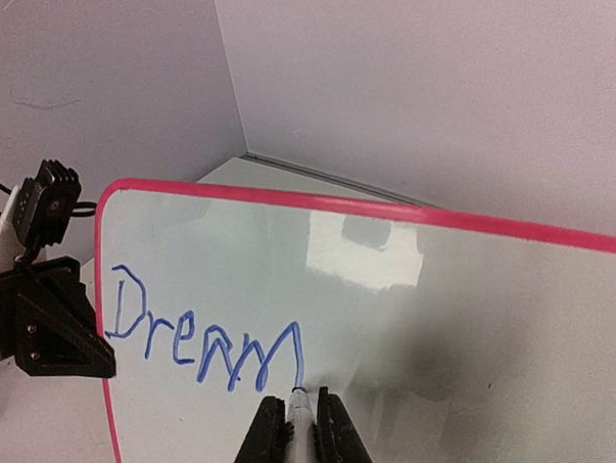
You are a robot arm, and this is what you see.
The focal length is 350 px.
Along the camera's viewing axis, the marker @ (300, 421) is 0.079 meters out.
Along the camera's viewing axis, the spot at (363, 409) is 0.128 meters out.
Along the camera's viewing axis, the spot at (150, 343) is 0.166 meters out.
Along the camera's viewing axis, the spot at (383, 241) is 0.123 meters out.
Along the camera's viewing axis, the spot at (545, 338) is 0.103 meters out.
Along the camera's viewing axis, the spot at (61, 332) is 0.173 meters out.
